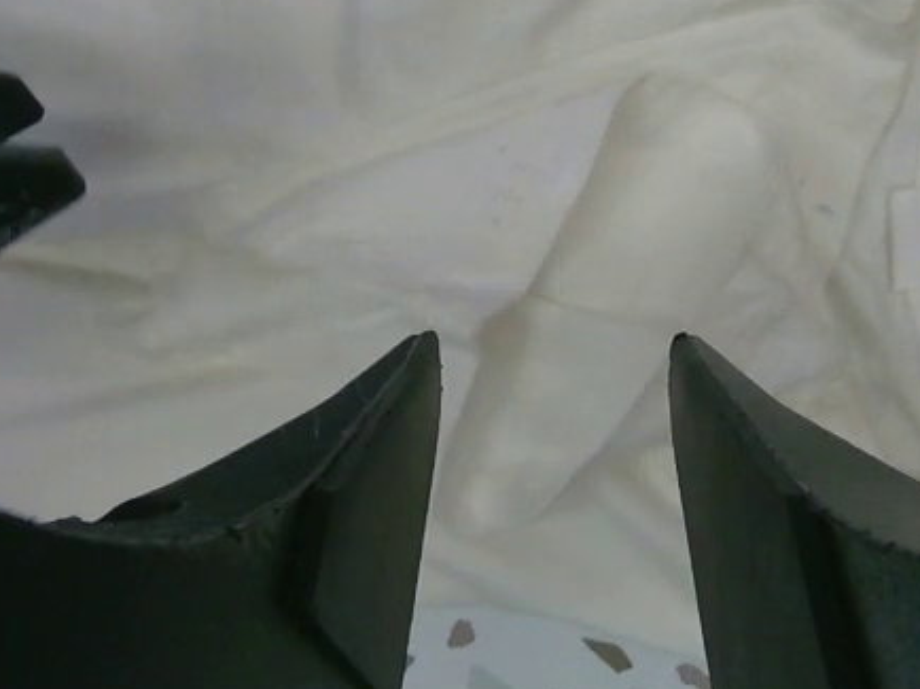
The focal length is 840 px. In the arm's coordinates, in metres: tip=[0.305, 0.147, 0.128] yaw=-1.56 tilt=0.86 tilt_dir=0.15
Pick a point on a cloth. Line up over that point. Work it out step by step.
Cloth: at (558, 115)
Where the gripper would land: (616, 301)
Gap right in the picture ~ -0.016 m
Gap up in the picture ~ 0.058 m
Picture right, in the arm's axes = (cos(yaw), sin(yaw)) = (cos(-1.56), sin(-1.56)) = (0.011, -1.000)
Picture up, in the arm's axes = (-sin(yaw), cos(yaw)) = (1.000, 0.011)
Move = gap right * picture right + gap up * picture up = -0.016 * (0.011, -1.000) + 0.058 * (1.000, 0.011) = (0.058, 0.017) m
New position = tip + move = (0.305, 0.147) + (0.058, 0.017) = (0.363, 0.164) m
Distance to move = sqrt(0.058**2 + 0.017**2) = 0.060 m
Lined up already (within 0.02 m)? 0.060 >= 0.02, so no
